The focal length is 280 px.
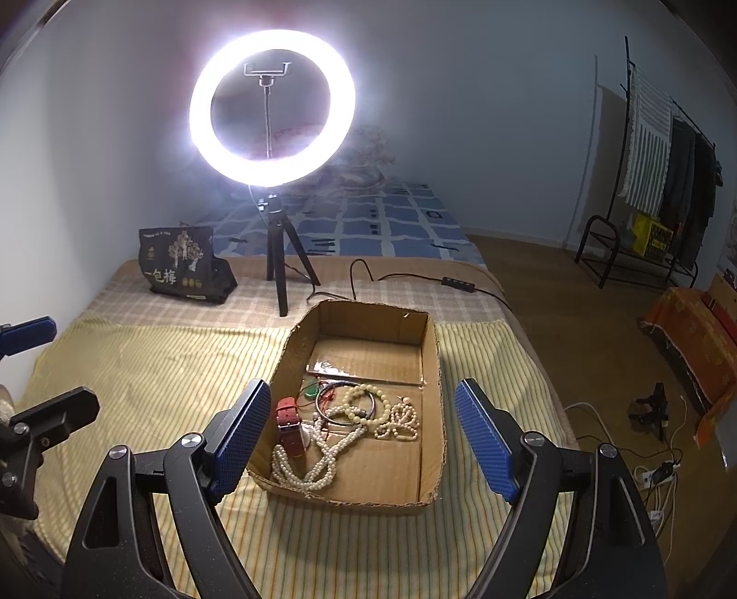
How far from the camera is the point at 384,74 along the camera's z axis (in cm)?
118.4

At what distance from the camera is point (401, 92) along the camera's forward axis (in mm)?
1244

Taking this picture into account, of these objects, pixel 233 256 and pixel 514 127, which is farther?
pixel 514 127

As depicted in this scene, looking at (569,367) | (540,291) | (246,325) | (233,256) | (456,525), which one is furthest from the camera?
(540,291)

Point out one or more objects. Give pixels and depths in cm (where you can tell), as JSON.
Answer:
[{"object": "cream bead bracelet", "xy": [364, 403]}, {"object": "clothes rack", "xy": [617, 183]}, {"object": "cardboard box", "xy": [359, 498]}, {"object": "power strip", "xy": [659, 472]}, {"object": "long pearl necklace", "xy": [323, 466]}, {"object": "green pendant", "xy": [310, 393], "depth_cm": 33.5}]

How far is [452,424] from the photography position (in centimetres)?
30.9

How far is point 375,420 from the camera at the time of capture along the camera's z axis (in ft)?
0.986

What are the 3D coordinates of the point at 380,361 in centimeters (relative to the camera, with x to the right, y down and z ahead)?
(2.4, 7.5, 38.3)

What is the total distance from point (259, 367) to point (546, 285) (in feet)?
4.707

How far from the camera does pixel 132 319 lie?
0.435 m

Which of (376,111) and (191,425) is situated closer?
(191,425)

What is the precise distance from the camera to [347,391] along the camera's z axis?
0.346 m

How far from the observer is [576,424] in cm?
60.8

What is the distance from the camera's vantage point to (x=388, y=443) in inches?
11.18

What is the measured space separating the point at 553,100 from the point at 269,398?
6.799 feet

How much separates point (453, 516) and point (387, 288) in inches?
16.39

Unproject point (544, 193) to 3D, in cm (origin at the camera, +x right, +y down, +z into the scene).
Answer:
(121.4, -75.4, 150.0)

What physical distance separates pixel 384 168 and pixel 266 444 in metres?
1.116
